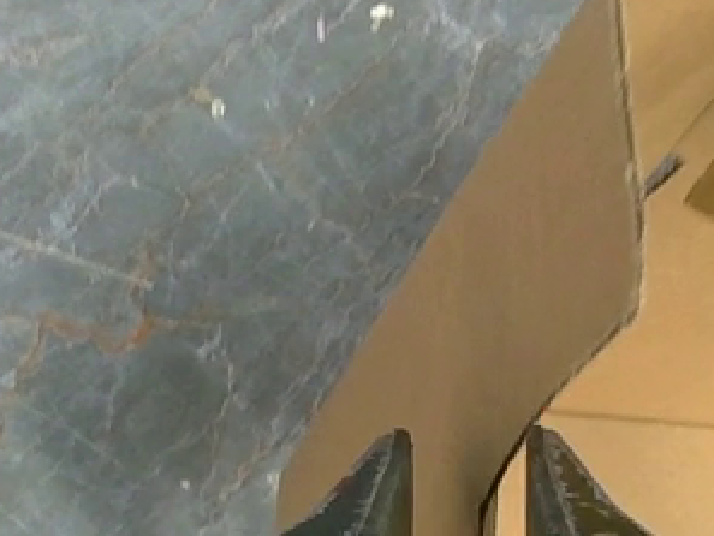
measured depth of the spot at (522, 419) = 0.133m
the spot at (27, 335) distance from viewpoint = 0.265m
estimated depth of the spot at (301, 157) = 0.303m
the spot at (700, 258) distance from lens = 0.207m
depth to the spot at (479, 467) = 0.142m
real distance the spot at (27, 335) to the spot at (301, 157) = 0.096m
